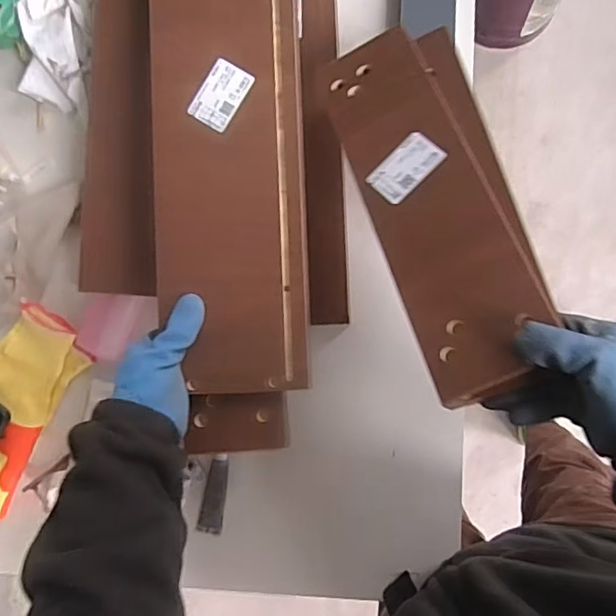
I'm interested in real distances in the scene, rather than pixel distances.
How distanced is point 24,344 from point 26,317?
0.102 ft

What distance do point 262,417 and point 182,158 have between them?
254 mm

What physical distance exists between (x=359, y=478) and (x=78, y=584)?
0.301 m

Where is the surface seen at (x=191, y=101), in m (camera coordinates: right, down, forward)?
(-0.105, -0.193, 0.520)

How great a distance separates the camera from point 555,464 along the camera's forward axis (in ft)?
2.673

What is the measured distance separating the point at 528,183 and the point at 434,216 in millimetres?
1073

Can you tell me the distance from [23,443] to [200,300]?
29.4cm

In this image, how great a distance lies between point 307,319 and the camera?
0.496 m

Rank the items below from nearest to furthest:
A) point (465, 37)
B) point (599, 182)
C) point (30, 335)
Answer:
point (465, 37), point (30, 335), point (599, 182)

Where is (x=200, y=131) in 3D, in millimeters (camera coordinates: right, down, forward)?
(-97, -165, 517)

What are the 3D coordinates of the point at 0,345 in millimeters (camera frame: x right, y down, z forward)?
(-338, 43, 642)

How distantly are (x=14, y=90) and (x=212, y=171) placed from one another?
0.325 m

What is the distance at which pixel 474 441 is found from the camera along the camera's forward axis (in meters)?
1.300

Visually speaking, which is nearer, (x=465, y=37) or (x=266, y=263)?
(x=266, y=263)

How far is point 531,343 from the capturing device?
34.4cm

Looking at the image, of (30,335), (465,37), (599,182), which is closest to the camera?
(465,37)

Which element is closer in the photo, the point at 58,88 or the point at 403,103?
the point at 403,103

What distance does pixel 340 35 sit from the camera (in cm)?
59.8

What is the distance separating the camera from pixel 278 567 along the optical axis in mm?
601

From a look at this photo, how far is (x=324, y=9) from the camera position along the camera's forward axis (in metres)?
0.587

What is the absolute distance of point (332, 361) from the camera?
598mm

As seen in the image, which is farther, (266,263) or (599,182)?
(599,182)

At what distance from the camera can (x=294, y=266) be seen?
49.4 centimetres
